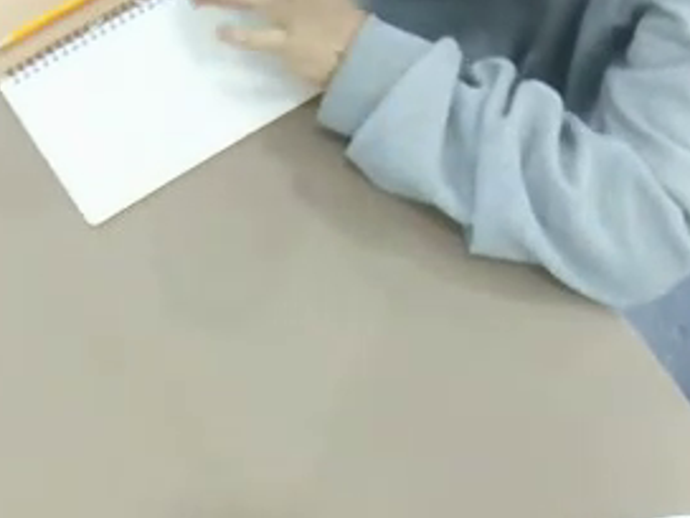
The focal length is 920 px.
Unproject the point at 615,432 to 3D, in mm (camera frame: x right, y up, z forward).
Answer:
(188, -116, 613)

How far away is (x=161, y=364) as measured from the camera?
59.6 centimetres

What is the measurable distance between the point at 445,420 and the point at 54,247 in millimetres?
291

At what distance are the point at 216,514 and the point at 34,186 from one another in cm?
26.6

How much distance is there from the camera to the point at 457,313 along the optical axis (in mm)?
630

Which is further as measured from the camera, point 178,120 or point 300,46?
point 178,120

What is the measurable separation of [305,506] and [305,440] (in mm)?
43

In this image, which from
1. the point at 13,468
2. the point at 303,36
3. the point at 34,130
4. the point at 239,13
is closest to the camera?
the point at 13,468

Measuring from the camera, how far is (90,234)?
624 millimetres

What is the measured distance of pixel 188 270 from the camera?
2.038ft

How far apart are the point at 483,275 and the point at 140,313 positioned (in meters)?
0.237

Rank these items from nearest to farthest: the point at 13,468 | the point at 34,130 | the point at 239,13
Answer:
1. the point at 13,468
2. the point at 34,130
3. the point at 239,13

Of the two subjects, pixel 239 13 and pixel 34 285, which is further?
pixel 239 13

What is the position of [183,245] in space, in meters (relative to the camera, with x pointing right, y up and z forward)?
(-0.110, 0.011, 0.628)

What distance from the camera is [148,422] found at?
582 mm

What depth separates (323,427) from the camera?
592mm

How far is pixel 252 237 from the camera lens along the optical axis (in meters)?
0.635

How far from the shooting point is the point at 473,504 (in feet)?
1.917

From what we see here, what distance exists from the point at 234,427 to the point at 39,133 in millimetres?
259

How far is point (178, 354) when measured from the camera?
600 mm

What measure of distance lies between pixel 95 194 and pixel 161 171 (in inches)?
1.94

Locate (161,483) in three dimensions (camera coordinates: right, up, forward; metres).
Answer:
(-0.117, -0.142, 0.568)

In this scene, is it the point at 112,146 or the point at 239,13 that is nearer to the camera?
the point at 112,146
